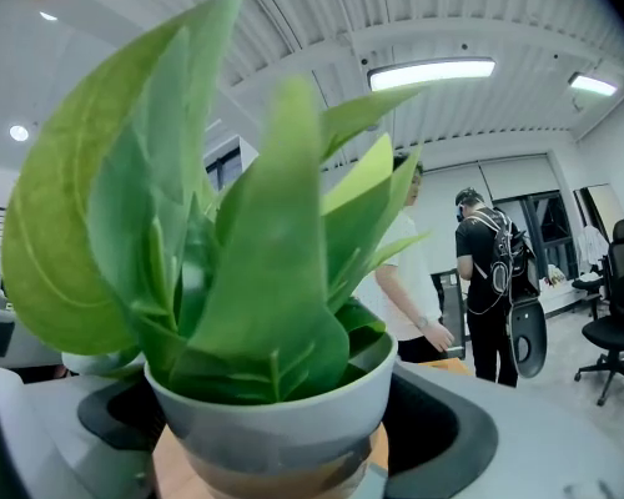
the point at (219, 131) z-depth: 3.7 m.
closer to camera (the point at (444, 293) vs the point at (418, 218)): The point at (444, 293).
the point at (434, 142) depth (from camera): 2.6 m.
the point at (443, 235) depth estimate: 2.6 m.
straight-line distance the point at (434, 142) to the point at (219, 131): 4.3 m.
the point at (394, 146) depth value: 2.7 m.
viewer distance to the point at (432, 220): 2.7 m.
